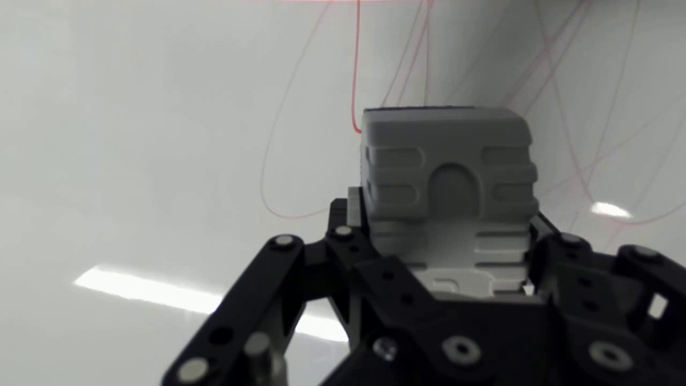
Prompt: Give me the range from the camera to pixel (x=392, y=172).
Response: ~13.0 centimeters.

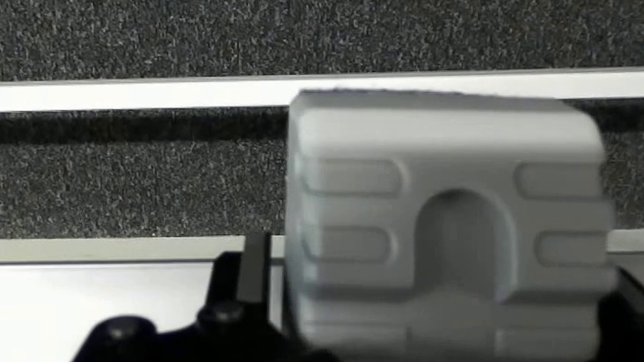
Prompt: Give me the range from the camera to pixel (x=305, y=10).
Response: ~80.1 centimeters.

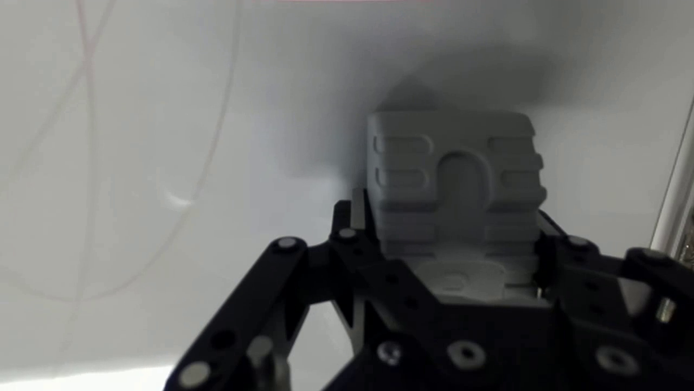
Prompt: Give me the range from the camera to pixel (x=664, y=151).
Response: ~20.3 centimeters.

